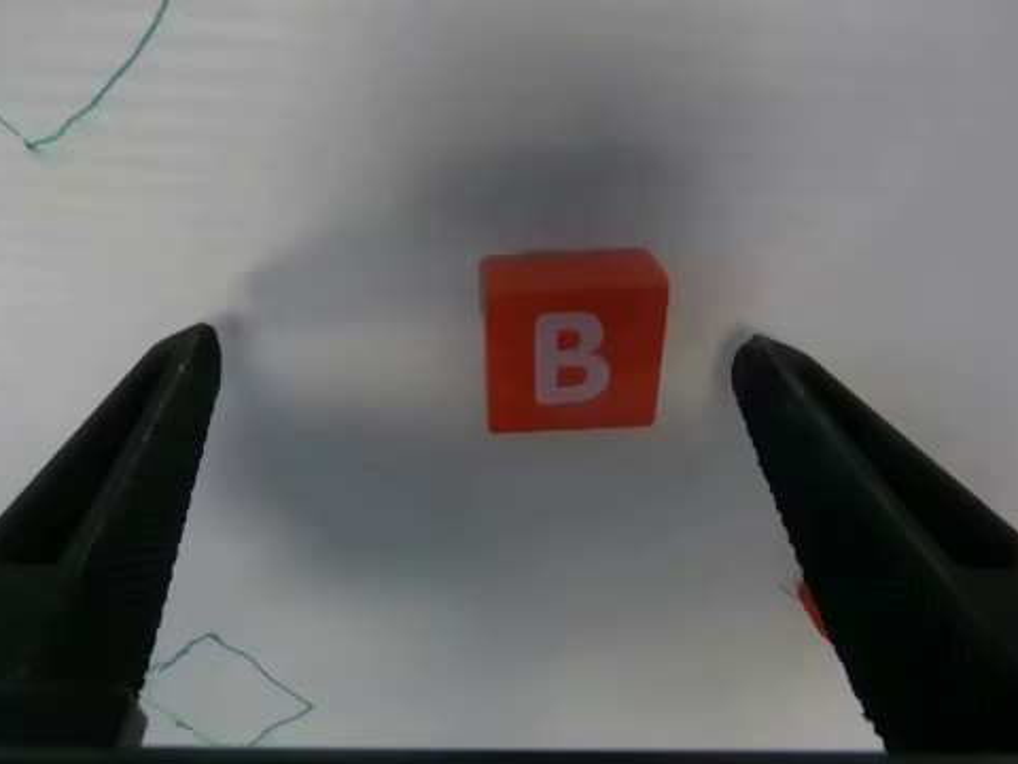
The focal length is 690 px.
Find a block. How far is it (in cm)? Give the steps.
Position in the image: (573, 304)
Endpoints: (486, 344), (662, 336)
Apparent size = √((662 − 486)² + (344 − 336)²) = 176 px
True size ≈ 2.9 cm
Depth = focal length × true size / apparent size = 690 × 2.9 / 176 = 11.4 cm
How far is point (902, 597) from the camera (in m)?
0.080
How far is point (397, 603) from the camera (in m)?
0.172
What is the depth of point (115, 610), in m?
0.083
